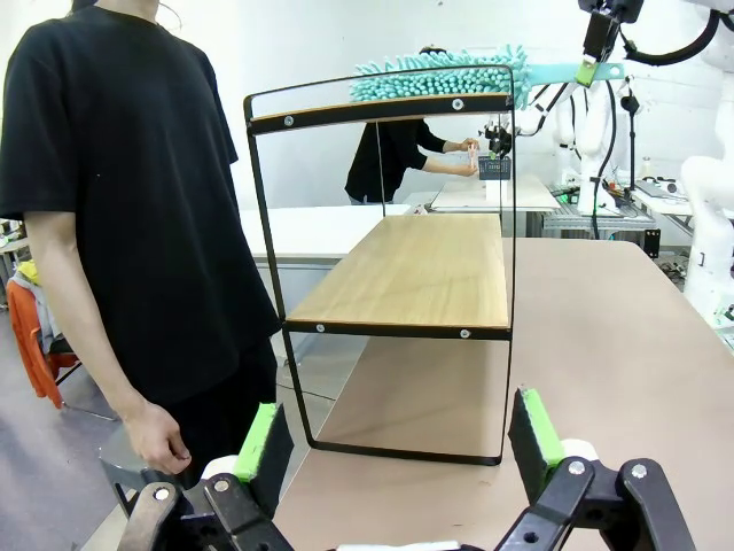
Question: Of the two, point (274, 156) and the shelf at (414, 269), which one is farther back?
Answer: That's point (274, 156).

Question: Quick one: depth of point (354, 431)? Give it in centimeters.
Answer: The depth is 45.3 cm.

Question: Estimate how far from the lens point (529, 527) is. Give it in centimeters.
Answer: I'd estimate 7.4 cm.

